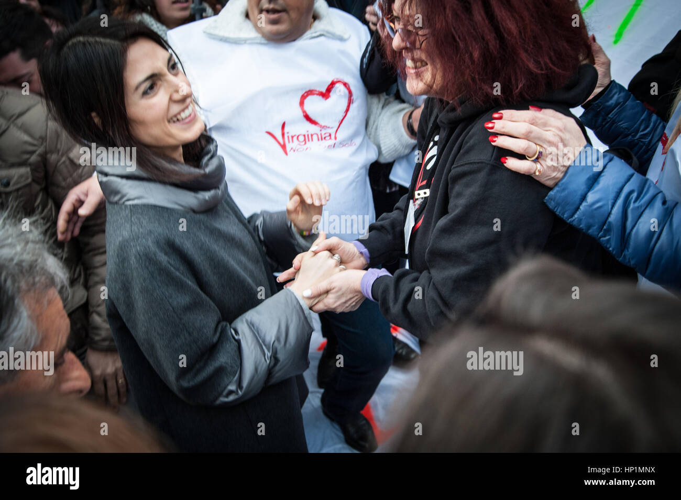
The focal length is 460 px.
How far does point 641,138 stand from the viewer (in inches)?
61.5

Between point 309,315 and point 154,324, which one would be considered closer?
point 154,324

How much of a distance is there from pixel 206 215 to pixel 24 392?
2.37 ft

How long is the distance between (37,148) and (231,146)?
2.30 ft

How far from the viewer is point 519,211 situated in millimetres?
987

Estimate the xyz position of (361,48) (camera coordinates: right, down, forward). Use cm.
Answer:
(10, -91, 207)

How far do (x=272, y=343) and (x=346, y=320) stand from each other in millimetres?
692

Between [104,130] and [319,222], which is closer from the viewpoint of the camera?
[104,130]

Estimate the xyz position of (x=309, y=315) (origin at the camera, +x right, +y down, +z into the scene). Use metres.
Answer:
(-0.09, 0.19, 1.33)

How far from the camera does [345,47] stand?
202 centimetres

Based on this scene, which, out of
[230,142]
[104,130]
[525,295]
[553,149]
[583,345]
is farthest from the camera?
[230,142]

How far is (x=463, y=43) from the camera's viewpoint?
98cm

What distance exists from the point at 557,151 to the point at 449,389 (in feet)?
2.29

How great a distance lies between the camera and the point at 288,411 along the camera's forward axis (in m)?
1.38

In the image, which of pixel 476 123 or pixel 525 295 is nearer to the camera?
pixel 525 295

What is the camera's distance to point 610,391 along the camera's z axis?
0.46 m

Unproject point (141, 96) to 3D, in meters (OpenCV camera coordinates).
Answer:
(-0.54, -0.41, 1.24)

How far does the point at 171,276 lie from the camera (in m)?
1.08

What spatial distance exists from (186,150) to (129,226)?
0.45 metres

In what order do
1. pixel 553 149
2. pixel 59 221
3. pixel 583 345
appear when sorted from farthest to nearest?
pixel 59 221
pixel 553 149
pixel 583 345

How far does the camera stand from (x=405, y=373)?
2.60 m

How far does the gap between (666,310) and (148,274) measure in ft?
3.21

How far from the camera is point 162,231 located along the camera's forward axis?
1.12 meters
